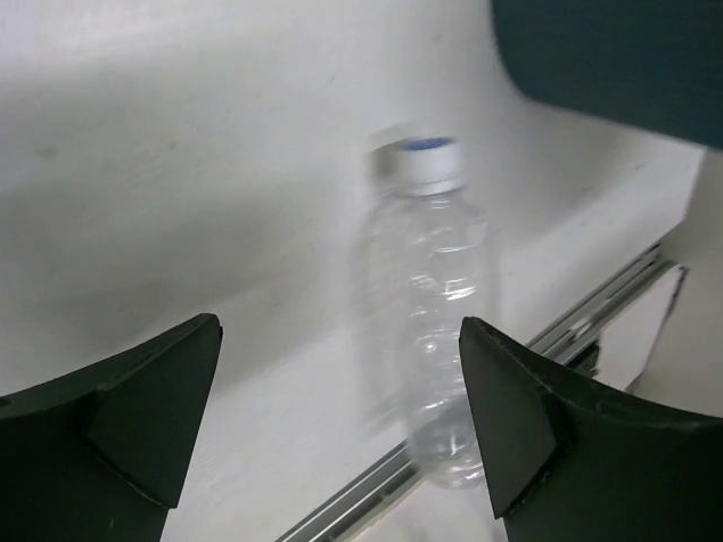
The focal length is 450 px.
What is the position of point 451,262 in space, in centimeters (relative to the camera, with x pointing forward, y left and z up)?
(31.0, -6.2, 0.6)

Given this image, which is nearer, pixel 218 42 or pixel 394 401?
pixel 218 42

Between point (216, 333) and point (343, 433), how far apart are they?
198 mm

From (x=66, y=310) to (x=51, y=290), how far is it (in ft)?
0.033

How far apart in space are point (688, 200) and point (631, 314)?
0.158m

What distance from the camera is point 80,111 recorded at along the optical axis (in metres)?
0.147

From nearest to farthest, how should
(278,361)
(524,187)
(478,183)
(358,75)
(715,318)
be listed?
1. (358,75)
2. (278,361)
3. (478,183)
4. (524,187)
5. (715,318)

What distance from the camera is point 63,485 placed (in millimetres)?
70

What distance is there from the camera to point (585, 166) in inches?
14.38

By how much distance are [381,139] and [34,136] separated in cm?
14.8

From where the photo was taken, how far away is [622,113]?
21.3 cm

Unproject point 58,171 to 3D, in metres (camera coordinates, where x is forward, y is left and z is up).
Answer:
(0.151, 0.104, 0.034)

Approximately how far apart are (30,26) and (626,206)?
18.92 inches

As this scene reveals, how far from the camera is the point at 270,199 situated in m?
0.206

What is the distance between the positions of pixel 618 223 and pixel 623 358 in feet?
1.008

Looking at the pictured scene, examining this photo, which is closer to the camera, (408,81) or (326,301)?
(408,81)

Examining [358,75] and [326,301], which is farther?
[326,301]

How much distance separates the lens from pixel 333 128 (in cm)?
21.0

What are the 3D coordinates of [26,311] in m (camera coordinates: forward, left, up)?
(0.163, 0.126, -0.015)

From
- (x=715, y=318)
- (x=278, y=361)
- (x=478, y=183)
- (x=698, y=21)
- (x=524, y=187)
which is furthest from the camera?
(x=715, y=318)

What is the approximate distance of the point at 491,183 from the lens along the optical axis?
0.300 m

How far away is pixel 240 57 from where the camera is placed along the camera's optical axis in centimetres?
17.1

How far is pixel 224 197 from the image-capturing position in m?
0.193
